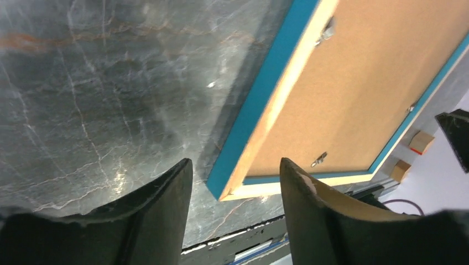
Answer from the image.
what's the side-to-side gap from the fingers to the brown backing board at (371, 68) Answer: right: 12.8 centimeters
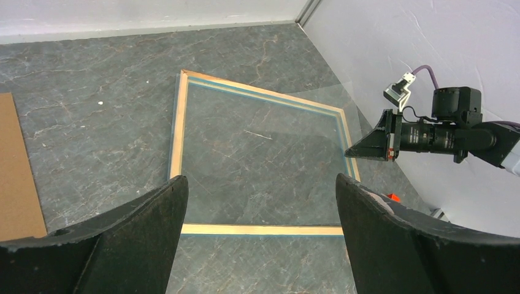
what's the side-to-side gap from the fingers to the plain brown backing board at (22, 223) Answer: left: 32.1 centimeters
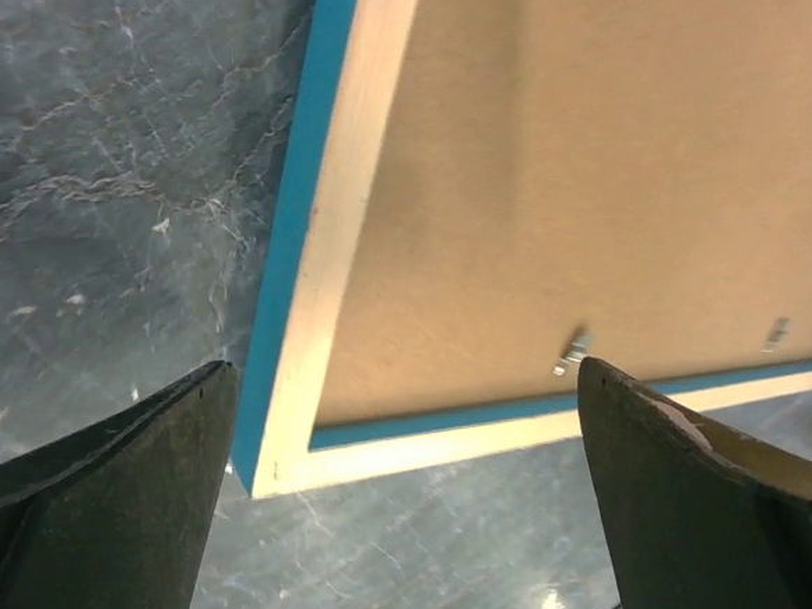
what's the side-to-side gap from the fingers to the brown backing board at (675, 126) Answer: right: 9.7 centimeters
